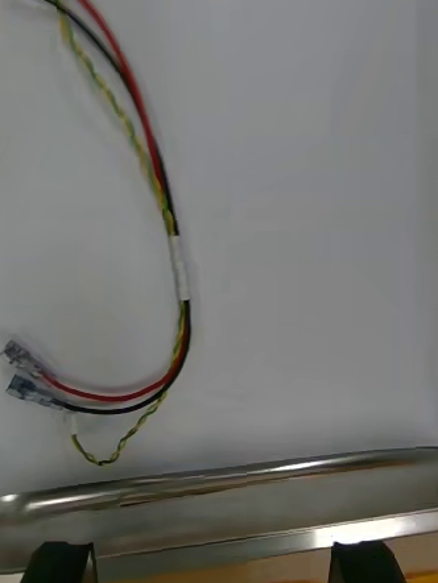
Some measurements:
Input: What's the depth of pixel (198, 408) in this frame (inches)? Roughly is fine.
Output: Measured from the camera, pixel (198, 408) is 8in away.
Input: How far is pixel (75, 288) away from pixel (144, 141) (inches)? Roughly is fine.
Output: As the crow flies, pixel (75, 288) to pixel (144, 141) is 2in.
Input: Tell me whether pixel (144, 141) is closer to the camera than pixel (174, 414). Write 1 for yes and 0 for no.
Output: 1
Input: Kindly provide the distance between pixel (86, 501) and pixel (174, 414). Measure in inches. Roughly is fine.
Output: The 3D distance between pixel (86, 501) and pixel (174, 414) comes to 2in.
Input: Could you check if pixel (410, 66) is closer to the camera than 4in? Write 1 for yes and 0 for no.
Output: 0
